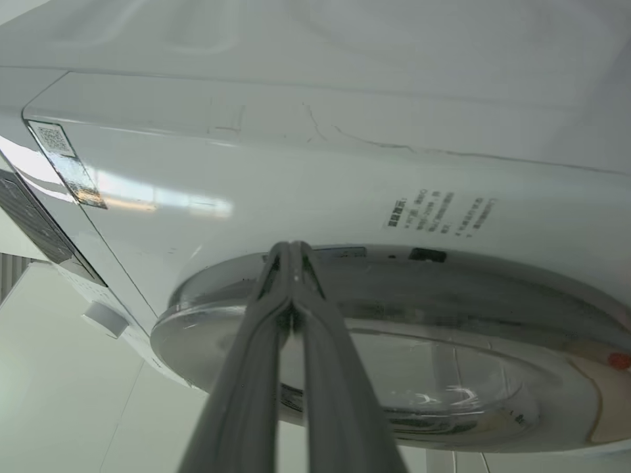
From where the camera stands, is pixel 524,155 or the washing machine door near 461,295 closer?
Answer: pixel 524,155
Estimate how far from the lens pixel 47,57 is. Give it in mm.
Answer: 178mm
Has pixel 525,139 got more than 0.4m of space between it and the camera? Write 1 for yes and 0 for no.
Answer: 0
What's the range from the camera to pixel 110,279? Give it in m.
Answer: 0.29m
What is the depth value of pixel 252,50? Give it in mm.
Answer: 191mm
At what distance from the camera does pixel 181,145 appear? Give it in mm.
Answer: 149mm
